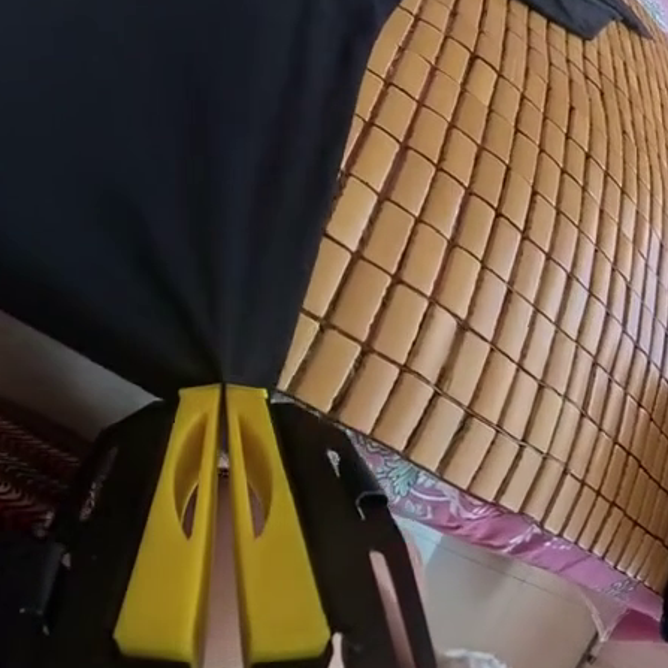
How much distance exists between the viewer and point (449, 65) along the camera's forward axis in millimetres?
243

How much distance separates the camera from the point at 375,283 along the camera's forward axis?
20.1 cm

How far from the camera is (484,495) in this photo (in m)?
0.216

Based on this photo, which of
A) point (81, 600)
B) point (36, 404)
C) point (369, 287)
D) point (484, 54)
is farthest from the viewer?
point (36, 404)

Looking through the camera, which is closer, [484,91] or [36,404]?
[484,91]

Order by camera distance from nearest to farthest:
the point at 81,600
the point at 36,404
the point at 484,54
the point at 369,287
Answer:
the point at 81,600 → the point at 369,287 → the point at 484,54 → the point at 36,404

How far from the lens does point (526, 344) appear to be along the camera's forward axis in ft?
0.767

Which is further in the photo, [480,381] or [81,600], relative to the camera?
[480,381]

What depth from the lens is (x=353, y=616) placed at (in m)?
0.058

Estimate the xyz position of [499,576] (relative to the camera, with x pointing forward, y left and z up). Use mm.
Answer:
(794, -388, -498)

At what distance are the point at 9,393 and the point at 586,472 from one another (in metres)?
0.724

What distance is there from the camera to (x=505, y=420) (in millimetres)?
221

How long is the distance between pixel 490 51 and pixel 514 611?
3.385ft

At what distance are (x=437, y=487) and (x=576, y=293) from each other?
15.0 cm

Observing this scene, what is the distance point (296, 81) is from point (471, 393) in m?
0.176

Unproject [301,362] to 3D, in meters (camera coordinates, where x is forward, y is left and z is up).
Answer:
(0.188, 0.015, -0.013)

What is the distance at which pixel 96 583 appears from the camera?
0.053 m

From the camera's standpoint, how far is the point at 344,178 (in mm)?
203

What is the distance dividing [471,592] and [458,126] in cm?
87.5

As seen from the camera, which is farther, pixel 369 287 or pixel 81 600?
pixel 369 287

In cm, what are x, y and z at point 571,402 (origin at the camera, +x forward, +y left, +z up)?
(24.6, -15.1, -3.8)

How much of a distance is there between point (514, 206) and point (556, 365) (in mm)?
95

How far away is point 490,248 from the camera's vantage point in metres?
0.231
